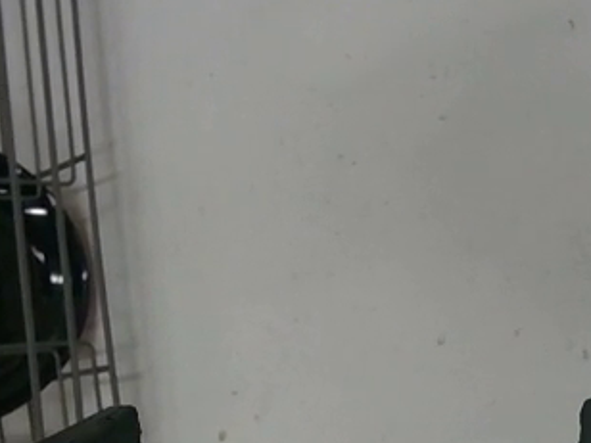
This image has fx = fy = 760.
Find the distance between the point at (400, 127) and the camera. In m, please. 0.322m
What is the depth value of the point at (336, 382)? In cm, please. 32.9cm
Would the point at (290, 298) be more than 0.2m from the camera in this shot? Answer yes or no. yes
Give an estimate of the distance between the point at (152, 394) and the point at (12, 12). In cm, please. 25.5cm
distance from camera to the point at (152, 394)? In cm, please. 39.9cm
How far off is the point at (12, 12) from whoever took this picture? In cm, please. 49.9cm
